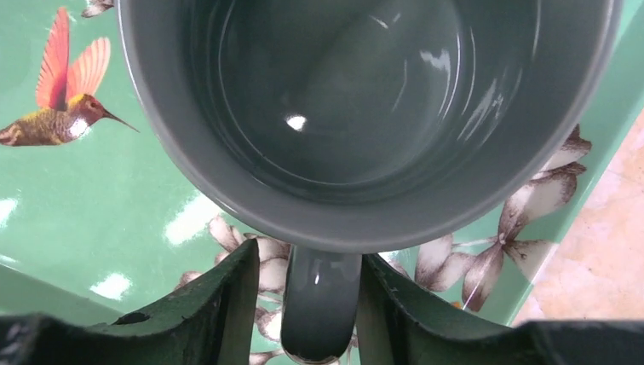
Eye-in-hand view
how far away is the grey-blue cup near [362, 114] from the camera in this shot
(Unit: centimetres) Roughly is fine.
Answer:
14 centimetres
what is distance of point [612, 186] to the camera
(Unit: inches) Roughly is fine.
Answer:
6 inches
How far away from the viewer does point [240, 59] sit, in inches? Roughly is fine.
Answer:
5 inches
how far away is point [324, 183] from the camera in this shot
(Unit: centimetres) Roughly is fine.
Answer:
14 centimetres
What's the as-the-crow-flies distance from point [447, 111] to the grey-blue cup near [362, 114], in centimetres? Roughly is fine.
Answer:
3 centimetres
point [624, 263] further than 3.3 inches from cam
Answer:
Yes
